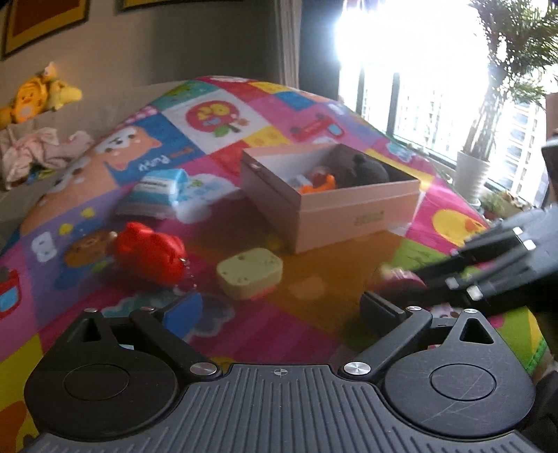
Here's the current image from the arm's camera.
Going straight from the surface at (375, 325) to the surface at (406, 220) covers twenty-six centimetres.
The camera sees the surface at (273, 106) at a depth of sixty-three centimetres.
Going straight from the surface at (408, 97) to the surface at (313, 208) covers two hundred ninety-one centimetres.
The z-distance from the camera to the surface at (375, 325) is eleven centimetres.
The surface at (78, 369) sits five centimetres from the camera.
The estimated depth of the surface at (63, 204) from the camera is thirty centimetres.
